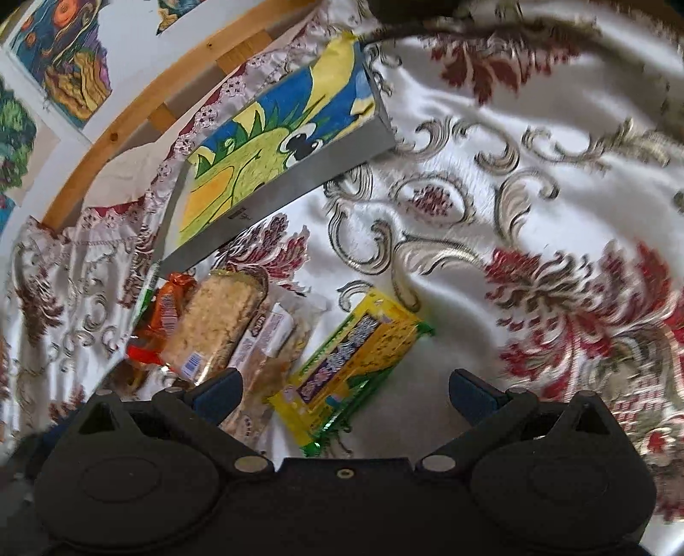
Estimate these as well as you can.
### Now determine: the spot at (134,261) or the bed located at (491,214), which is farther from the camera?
the spot at (134,261)

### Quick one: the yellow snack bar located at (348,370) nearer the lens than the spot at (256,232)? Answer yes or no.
yes

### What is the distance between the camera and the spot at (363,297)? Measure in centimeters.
roughly 22.6 centimetres

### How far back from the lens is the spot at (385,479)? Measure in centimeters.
roughly 5.3 centimetres

